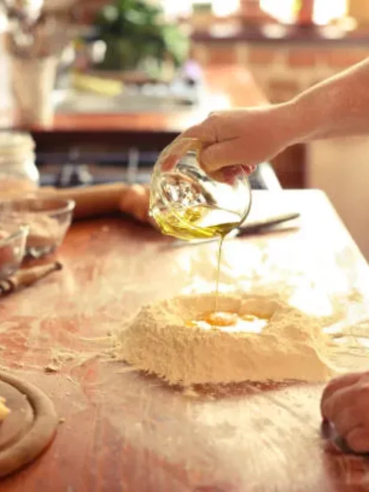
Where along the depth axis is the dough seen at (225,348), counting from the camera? Approximately 173.1 centimetres
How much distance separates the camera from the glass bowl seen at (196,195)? Approximately 188.7 centimetres
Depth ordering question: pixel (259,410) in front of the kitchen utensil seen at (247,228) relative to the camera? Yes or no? Yes
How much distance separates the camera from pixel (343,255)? Approximately 210.8 centimetres
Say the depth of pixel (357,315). Approximately 186.6 centimetres
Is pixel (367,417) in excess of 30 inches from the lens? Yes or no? Yes
